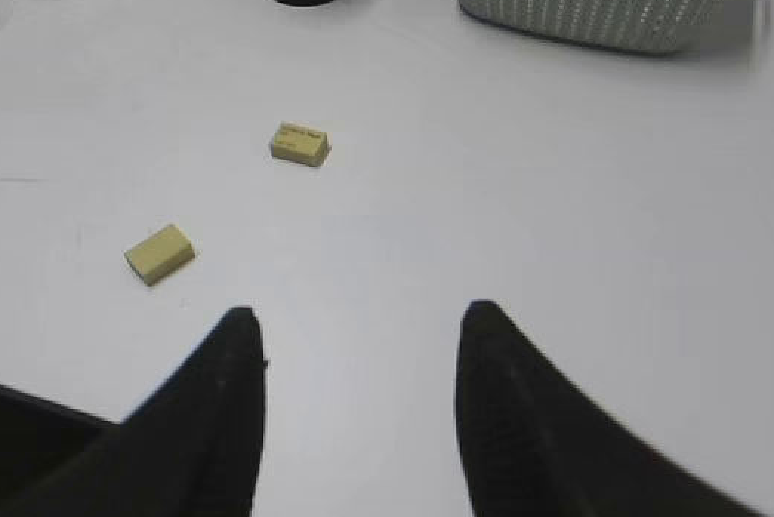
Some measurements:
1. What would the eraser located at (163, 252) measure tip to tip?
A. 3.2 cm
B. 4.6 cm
A
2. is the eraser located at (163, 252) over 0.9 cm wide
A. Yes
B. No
A
